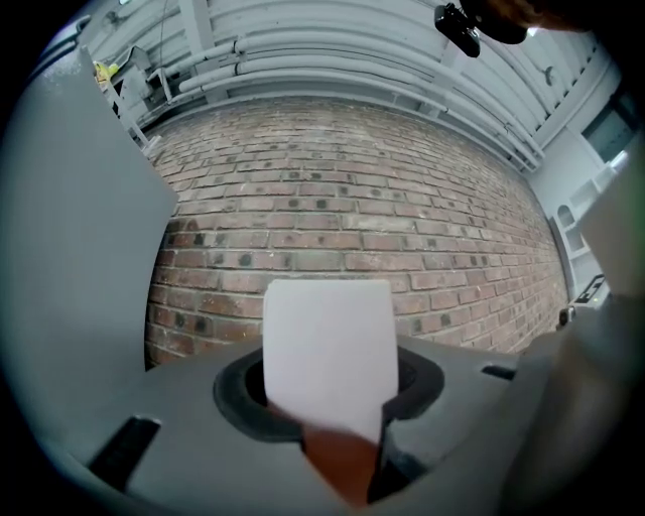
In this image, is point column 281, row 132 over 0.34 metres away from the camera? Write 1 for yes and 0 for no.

1

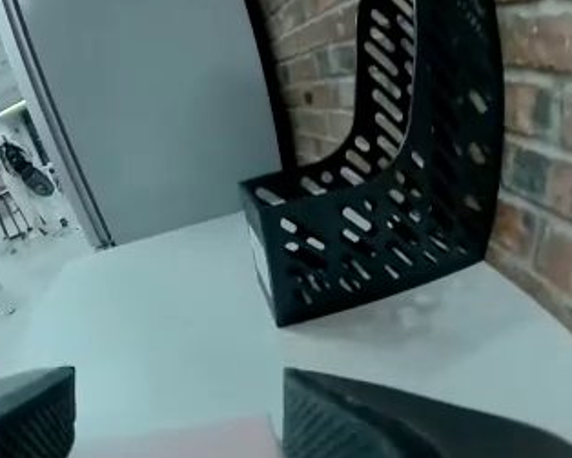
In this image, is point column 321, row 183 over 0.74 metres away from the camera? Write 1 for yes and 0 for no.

0

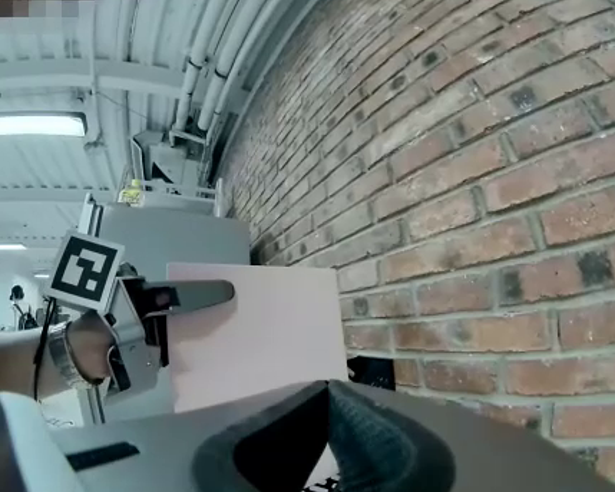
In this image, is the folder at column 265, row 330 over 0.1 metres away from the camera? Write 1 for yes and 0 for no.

1

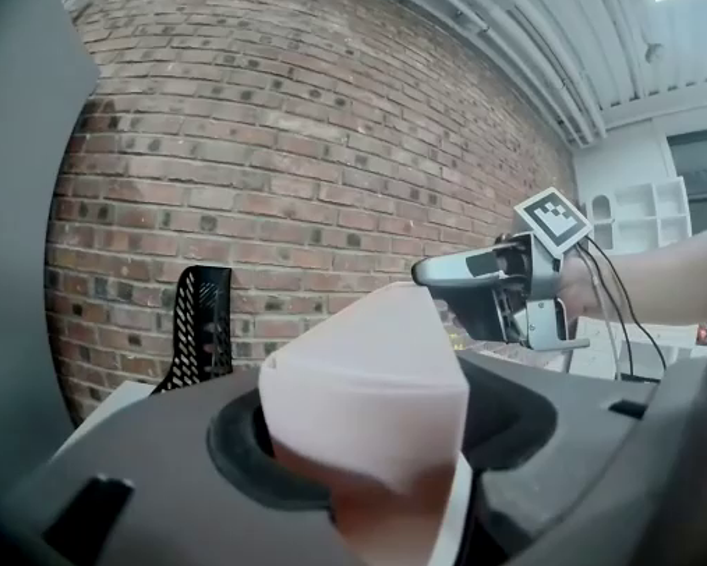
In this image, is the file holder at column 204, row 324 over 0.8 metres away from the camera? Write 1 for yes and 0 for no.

0

